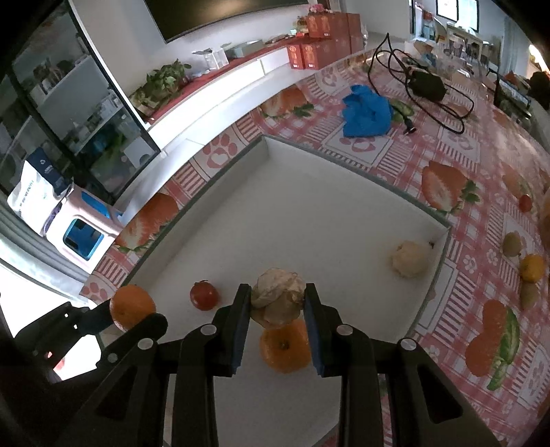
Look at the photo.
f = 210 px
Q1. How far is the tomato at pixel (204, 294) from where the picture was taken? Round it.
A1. about 15 centimeters

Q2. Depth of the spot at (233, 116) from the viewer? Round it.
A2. about 128 centimeters

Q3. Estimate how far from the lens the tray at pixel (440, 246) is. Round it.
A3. about 13 centimeters

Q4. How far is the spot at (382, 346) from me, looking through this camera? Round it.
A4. about 7 centimeters

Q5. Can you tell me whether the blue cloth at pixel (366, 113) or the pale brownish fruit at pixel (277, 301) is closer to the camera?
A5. the pale brownish fruit

